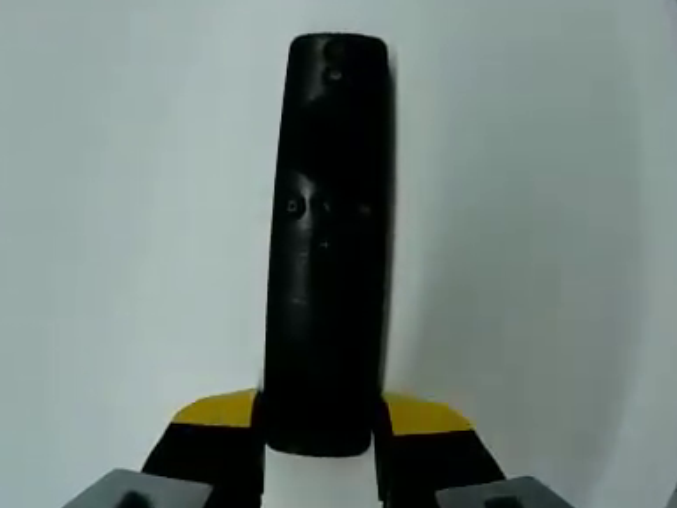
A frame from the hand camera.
Input: How wide is the black remote control where the fingers would close on it in cm?
Output: 4.1cm
Input: Camera distance of the round white table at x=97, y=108 in cm?
Output: 14.9cm
